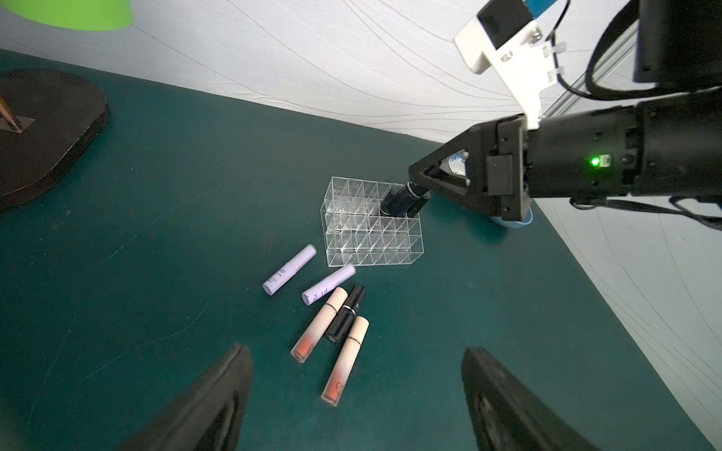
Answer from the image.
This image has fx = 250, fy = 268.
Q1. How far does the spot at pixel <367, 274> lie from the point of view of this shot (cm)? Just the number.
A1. 37.4

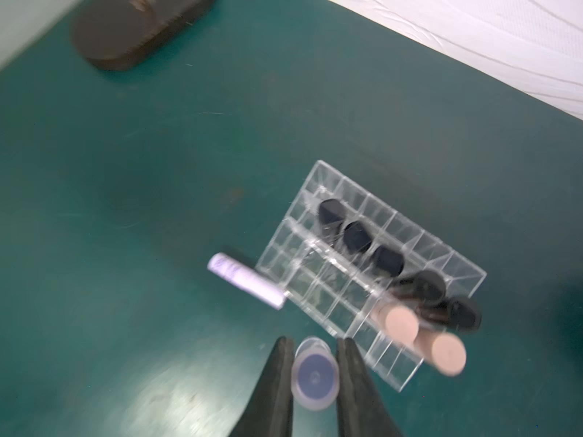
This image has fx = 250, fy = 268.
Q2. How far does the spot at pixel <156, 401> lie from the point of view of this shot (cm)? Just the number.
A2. 23.4

